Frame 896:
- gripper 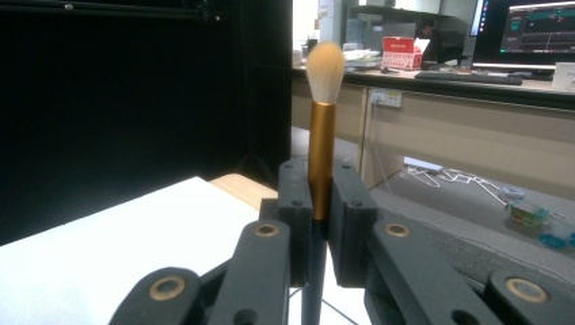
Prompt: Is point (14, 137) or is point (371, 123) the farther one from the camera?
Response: point (371, 123)

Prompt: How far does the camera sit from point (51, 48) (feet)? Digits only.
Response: 2.8

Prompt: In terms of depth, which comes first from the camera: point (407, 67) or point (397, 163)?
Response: point (407, 67)

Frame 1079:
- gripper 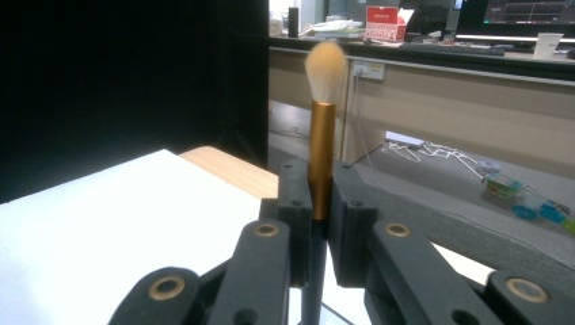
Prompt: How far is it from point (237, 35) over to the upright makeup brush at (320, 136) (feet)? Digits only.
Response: 4.5

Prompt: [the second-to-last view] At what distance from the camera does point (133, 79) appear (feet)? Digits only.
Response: 3.5

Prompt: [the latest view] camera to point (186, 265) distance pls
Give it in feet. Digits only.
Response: 1.1

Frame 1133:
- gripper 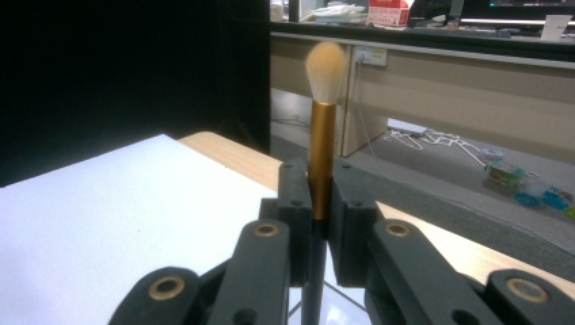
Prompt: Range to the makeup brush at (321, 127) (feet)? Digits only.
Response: 0.3

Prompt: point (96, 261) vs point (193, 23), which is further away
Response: point (193, 23)

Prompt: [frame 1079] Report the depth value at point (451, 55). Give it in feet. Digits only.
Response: 3.0

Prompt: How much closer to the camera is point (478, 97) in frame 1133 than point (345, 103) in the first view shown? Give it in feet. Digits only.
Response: 1.5

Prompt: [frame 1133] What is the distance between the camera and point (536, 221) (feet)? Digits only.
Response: 4.6

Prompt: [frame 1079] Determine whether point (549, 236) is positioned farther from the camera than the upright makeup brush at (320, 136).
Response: Yes

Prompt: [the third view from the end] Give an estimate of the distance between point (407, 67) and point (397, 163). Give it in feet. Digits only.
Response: 2.3

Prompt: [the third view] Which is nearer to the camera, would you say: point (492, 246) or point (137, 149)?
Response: point (137, 149)

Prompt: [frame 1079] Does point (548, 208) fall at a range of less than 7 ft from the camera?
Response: Yes

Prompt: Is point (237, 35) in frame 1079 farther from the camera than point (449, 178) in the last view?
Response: No

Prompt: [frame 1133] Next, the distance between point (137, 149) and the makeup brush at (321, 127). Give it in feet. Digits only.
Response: 1.7

